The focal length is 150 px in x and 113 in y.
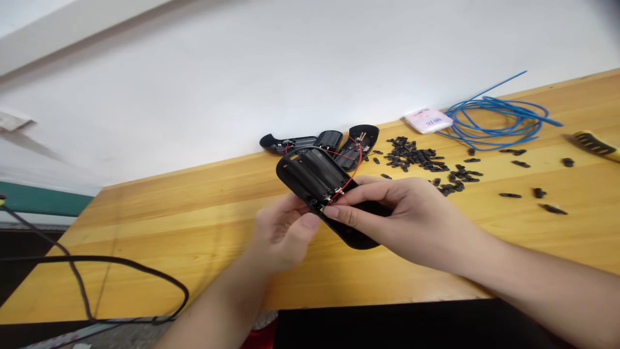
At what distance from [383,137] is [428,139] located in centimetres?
8.3

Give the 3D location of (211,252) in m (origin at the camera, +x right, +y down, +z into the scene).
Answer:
(-0.179, 0.185, 0.283)

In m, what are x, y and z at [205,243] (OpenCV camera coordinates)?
(-0.199, 0.173, 0.296)

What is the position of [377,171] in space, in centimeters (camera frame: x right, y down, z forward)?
(13.1, -0.9, 29.8)

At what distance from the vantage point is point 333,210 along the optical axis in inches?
5.87

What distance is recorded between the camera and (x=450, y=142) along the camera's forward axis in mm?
298

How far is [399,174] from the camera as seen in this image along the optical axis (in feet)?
0.932

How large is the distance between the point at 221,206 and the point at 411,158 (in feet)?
1.362

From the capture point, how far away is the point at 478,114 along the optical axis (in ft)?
1.096

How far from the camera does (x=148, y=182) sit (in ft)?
1.400

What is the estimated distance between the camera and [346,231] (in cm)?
14.6

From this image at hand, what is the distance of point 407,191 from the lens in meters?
0.122

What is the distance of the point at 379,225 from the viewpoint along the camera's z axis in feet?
0.394

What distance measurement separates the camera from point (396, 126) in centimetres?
35.8

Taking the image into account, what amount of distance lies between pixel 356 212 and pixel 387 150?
24.8 cm
